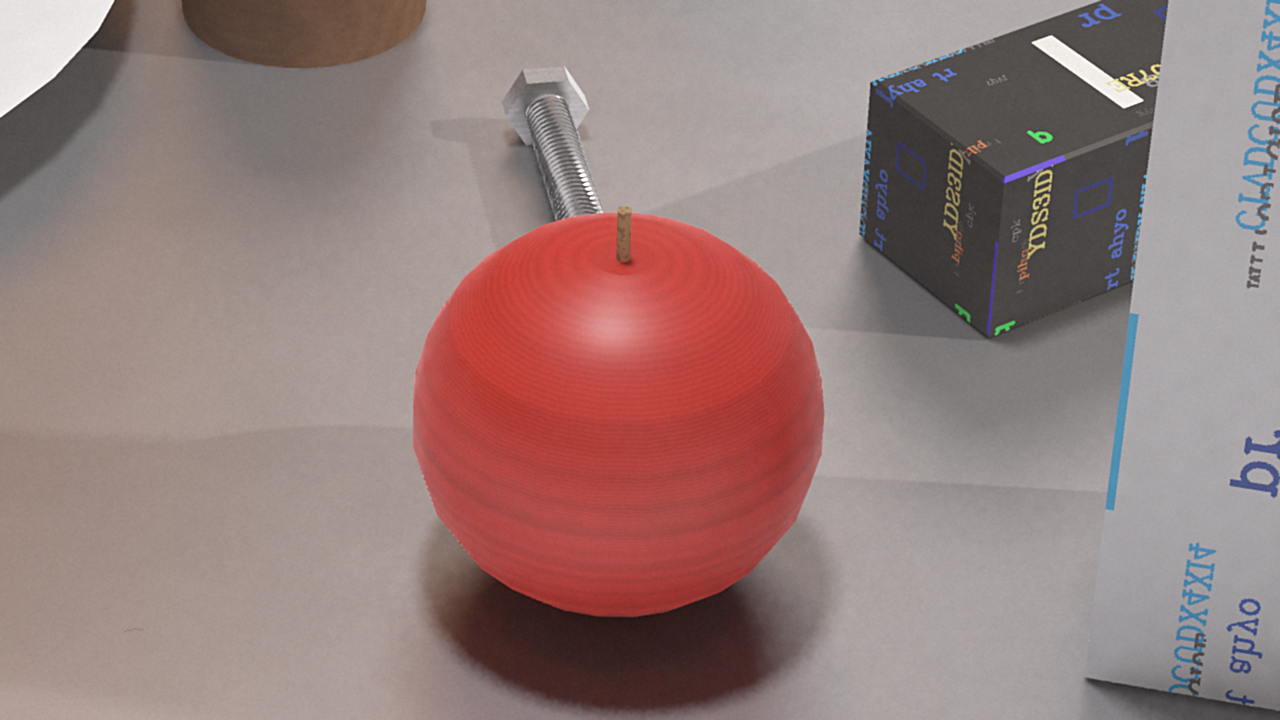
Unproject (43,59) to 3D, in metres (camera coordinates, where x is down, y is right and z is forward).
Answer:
(-0.063, -0.126, 0.830)

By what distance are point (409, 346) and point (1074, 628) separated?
150 mm

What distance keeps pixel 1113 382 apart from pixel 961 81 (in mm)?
69

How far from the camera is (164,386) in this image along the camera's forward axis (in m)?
0.770

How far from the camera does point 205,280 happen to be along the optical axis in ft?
2.624

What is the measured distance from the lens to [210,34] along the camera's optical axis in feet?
2.855

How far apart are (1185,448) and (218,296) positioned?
0.716ft

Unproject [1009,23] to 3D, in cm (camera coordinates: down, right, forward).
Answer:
(-7.6, 8.4, 89.0)

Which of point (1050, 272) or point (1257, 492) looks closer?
point (1257, 492)

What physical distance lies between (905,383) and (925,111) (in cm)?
5.5

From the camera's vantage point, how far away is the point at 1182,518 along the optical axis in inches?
26.82

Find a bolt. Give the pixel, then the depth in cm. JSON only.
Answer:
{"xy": [554, 136], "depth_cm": 82.4}

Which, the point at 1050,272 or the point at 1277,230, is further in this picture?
the point at 1050,272

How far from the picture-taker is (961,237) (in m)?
0.787

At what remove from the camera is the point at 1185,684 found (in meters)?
0.702

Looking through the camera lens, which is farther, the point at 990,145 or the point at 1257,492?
the point at 990,145

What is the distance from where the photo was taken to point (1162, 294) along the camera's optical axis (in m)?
0.656

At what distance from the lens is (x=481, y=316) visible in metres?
0.689
